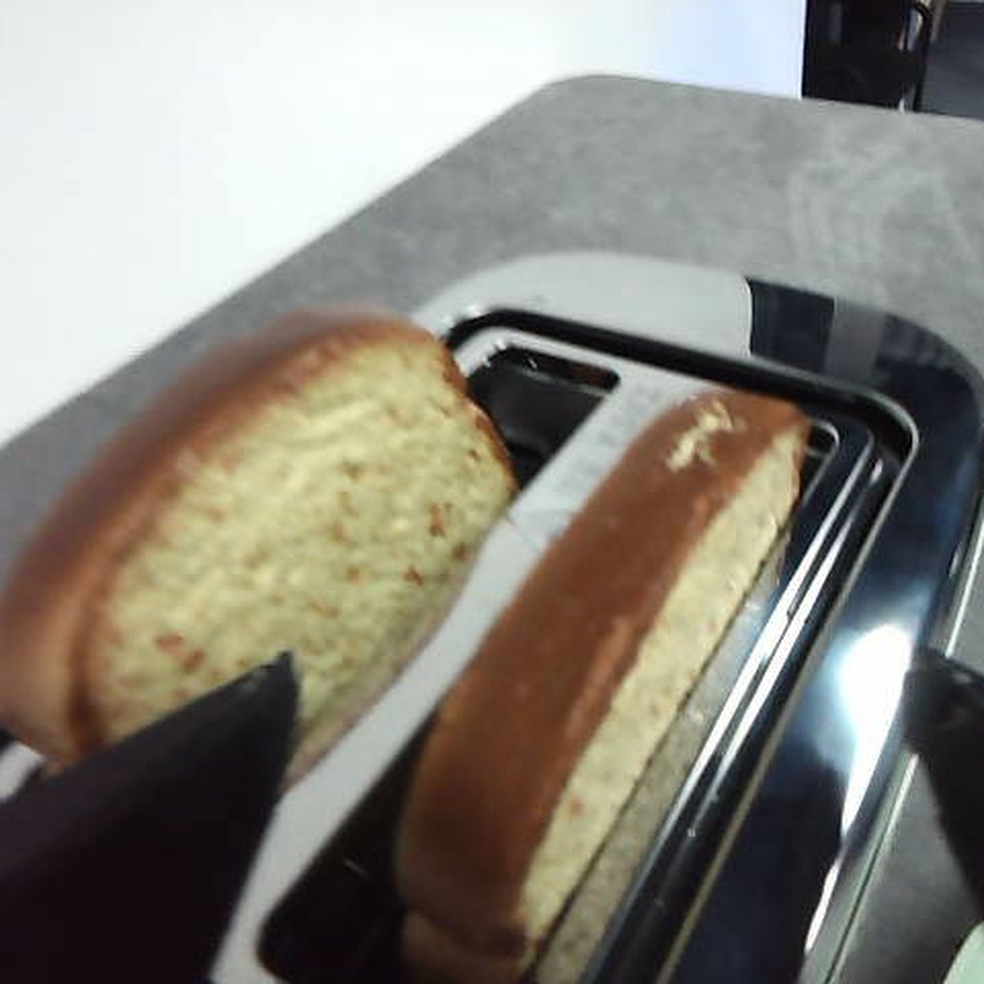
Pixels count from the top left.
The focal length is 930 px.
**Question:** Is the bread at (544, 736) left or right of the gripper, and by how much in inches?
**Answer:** left by 0.3 inches

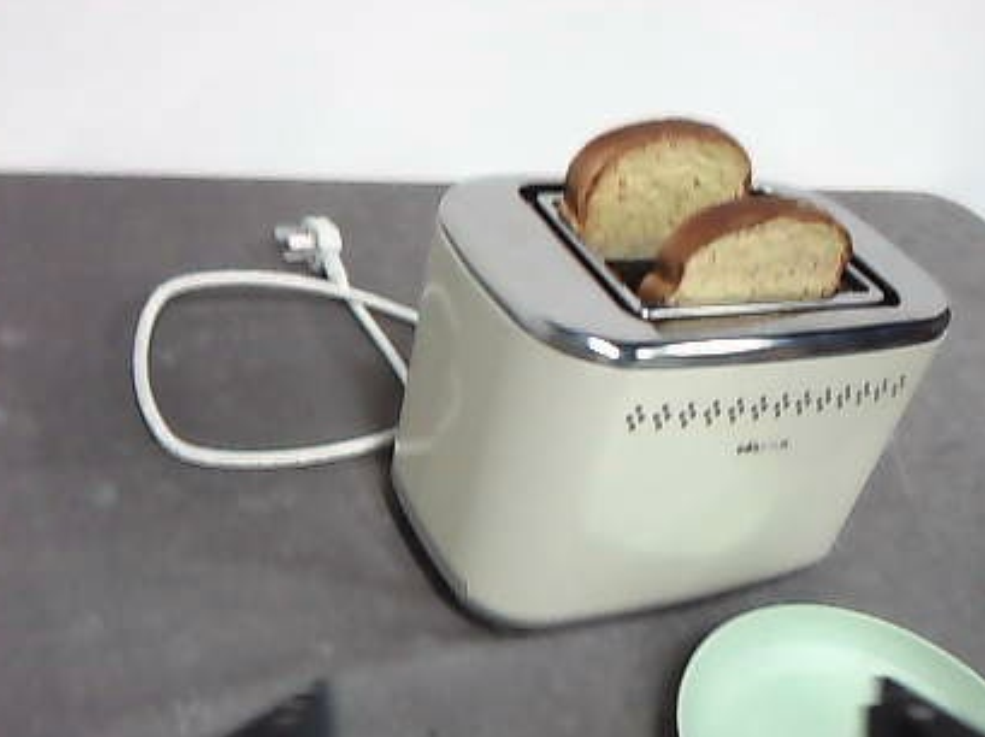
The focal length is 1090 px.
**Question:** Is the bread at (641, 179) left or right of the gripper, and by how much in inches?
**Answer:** right by 0.7 inches

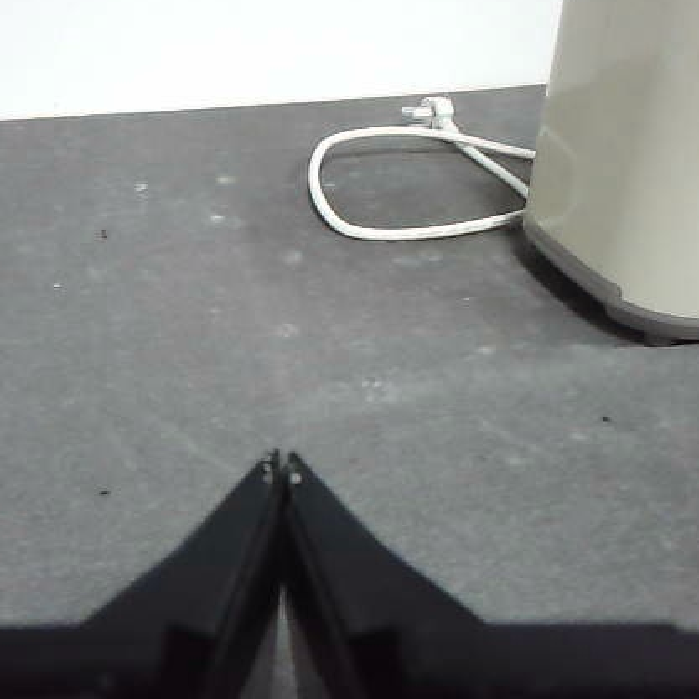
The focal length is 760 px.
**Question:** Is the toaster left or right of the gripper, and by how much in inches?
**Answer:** right by 6.8 inches

